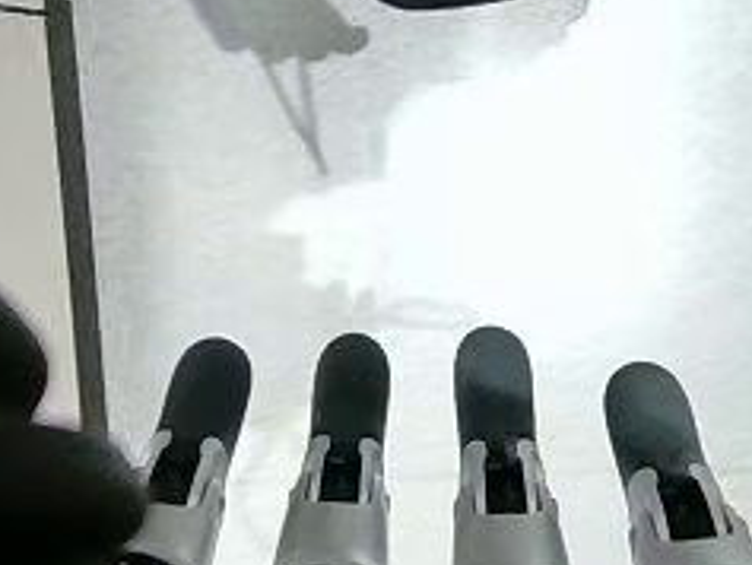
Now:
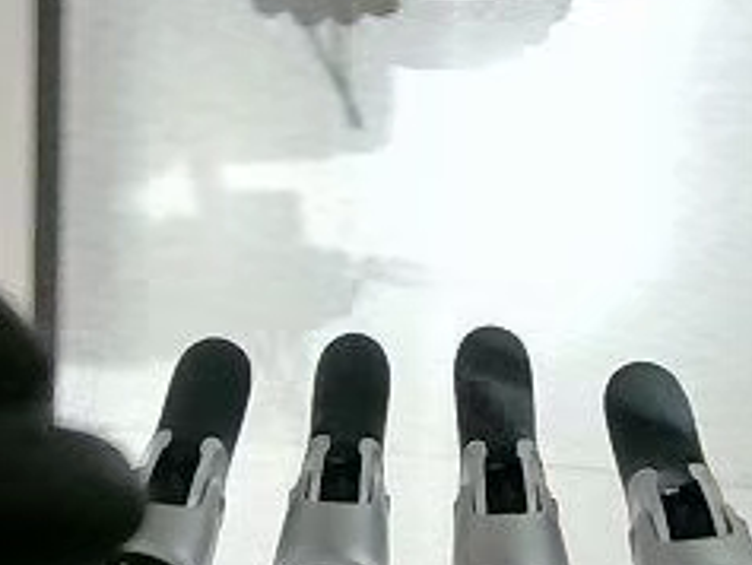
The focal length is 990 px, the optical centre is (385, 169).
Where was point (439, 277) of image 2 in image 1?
[483, 289]
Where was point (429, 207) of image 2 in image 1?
[465, 220]
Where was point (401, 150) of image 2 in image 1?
[429, 167]
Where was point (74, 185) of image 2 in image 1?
[106, 242]
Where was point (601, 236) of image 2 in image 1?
[641, 228]
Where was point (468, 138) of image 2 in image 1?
[494, 146]
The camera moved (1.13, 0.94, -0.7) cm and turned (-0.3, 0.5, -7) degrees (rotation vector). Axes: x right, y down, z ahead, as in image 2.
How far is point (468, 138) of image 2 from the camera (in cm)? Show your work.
Match in image 1: (494, 146)
Lens distortion: small
Without the rotation = (494, 146) rotated by (0.3, -0.5, 7) degrees = (488, 154)
Shift in x = 488 - 468 = 20 px
Pixels from centre = 488 - 385 = 103 px
Depth = (focal length * move right - pixels from centre * move ahead) / shift = (990 * 1.13 - 103 * (-0.7)) / 20 = (1118.7 - (-72.1)) / 20 = 1190.8 / 20 = 59.5 cm
